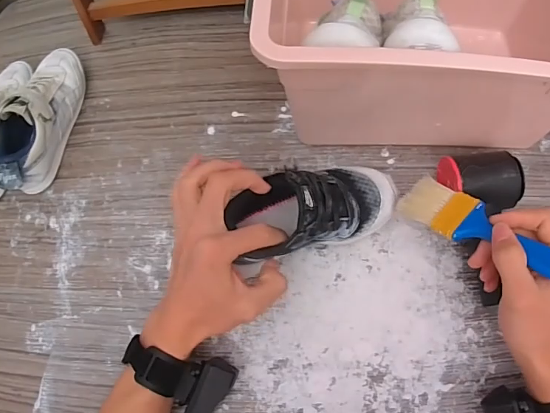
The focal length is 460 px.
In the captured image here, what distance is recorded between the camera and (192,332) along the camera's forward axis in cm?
35.8

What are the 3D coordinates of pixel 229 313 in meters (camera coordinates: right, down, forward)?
(-0.037, 0.082, 0.344)

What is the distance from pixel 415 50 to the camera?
11.68 inches

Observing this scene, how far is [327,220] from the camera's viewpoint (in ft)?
1.227

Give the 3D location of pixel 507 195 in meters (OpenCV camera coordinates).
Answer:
(0.217, -0.013, 0.388)

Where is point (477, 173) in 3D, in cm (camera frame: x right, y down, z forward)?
(18.2, -3.1, 38.3)

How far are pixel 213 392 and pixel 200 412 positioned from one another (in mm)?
24

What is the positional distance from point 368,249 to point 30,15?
24.72 inches

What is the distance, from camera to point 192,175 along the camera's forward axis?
1.205 feet

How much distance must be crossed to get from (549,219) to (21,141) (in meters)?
0.515

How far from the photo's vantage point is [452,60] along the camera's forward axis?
29.2 centimetres

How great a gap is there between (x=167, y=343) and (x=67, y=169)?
0.258 meters

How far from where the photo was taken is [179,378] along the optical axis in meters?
0.366

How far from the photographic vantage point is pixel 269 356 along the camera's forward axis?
407 mm

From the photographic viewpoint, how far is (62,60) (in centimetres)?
50.0

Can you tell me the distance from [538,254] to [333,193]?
0.578 ft

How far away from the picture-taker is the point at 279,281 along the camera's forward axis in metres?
0.363
